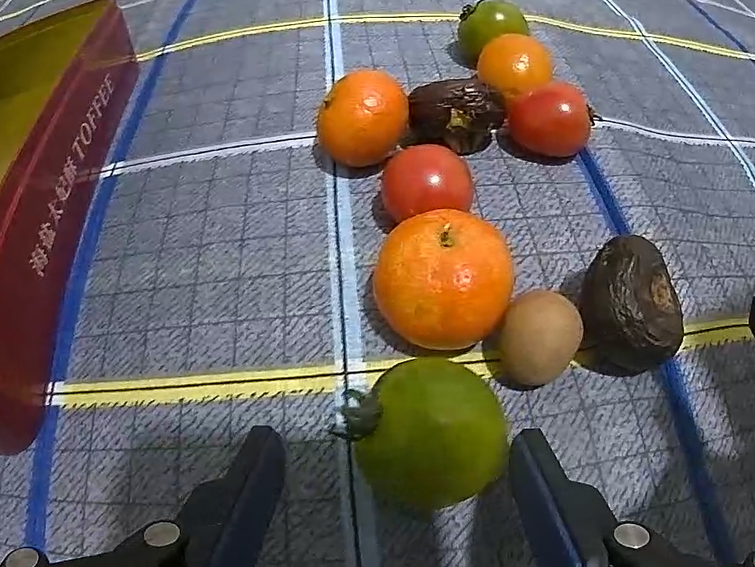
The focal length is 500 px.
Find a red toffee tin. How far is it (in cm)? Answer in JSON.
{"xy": [13, 245], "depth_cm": 12.6}
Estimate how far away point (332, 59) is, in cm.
23.7
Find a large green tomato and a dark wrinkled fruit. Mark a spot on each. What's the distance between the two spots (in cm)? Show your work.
Large green tomato: at (430, 432), depth ≈ 10.4 cm
Dark wrinkled fruit: at (632, 294), depth ≈ 12.8 cm
Offset across the image ≈ 6.6 cm
Depth offset = 12.8 - 10.4 = 2.4 cm
Straight-line distance = sqrt(offset across the image^2 + depth offset^2) = sqrt(6.6^2 + 2.4^2) = 7.0 cm
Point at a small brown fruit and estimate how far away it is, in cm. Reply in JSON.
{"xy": [540, 338], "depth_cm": 12.9}
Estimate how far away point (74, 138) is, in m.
0.168
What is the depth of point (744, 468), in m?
0.125
